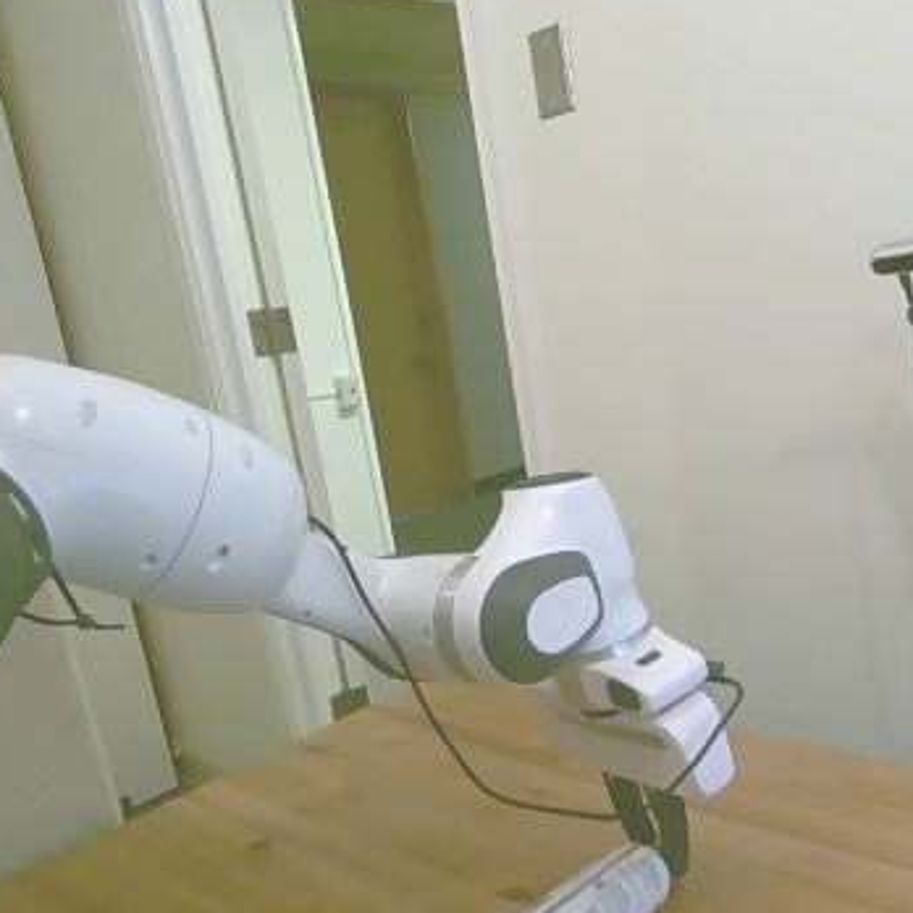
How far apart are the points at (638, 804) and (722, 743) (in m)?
0.133
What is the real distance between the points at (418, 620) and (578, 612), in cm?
11.3
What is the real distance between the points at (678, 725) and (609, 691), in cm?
5.8
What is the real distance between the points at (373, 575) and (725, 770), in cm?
29.5
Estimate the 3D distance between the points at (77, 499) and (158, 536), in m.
0.041
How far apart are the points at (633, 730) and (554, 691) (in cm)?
9.4
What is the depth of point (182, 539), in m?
0.515
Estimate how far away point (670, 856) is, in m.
0.845
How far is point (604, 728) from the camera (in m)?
0.834
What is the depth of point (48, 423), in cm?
47.2
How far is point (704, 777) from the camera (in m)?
0.753
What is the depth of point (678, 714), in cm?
75.1
